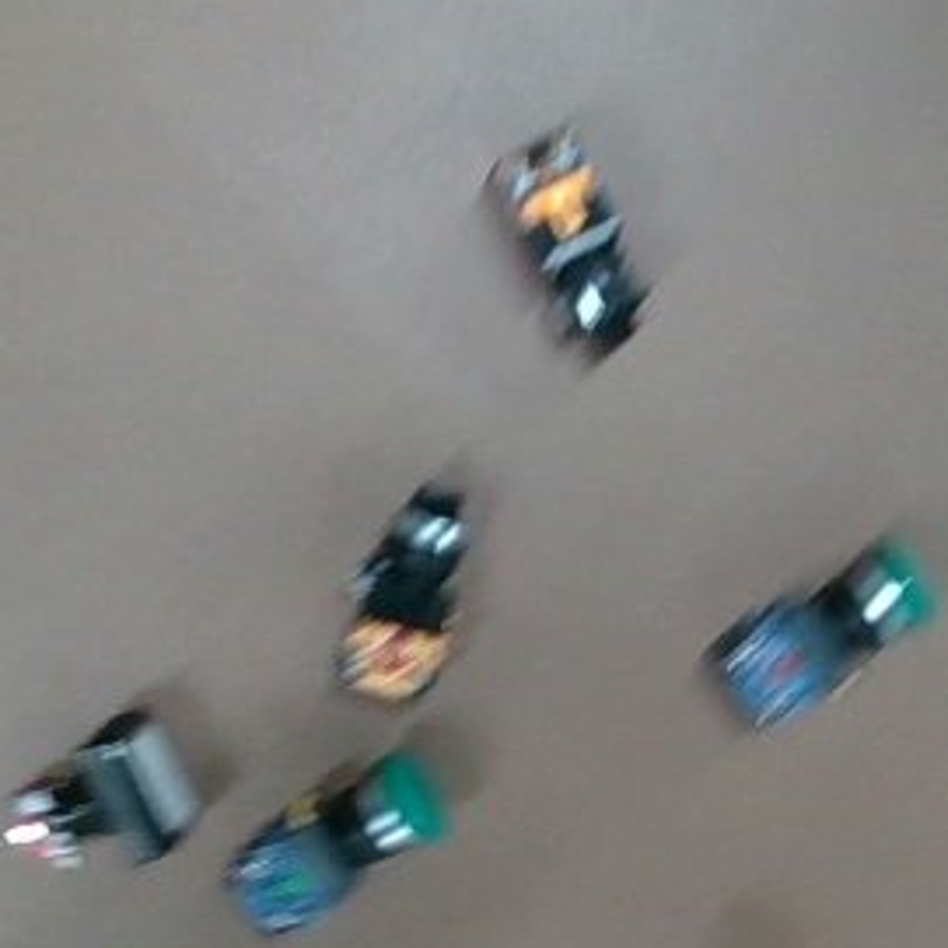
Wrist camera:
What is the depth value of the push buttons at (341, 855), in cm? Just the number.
50.6
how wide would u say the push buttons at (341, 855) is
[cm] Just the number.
3.7
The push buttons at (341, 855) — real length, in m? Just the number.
0.086
